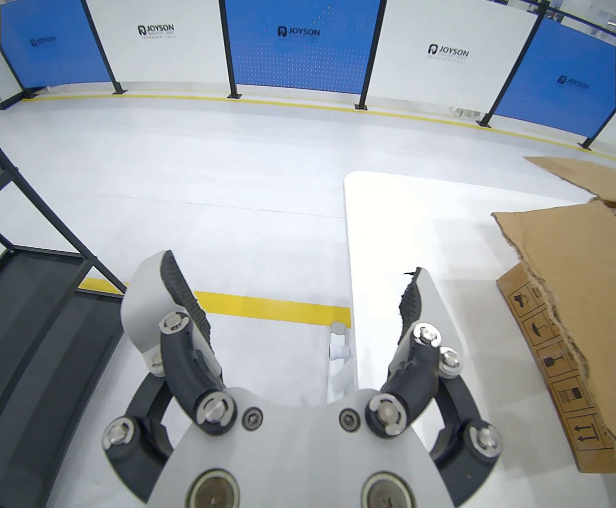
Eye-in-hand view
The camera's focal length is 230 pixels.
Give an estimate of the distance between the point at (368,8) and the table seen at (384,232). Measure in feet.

8.5

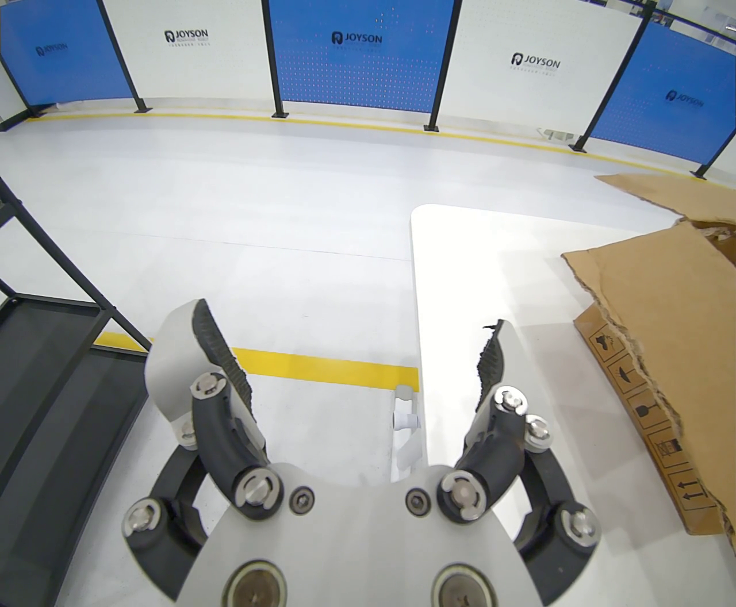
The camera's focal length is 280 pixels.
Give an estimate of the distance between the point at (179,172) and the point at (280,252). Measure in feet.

3.6

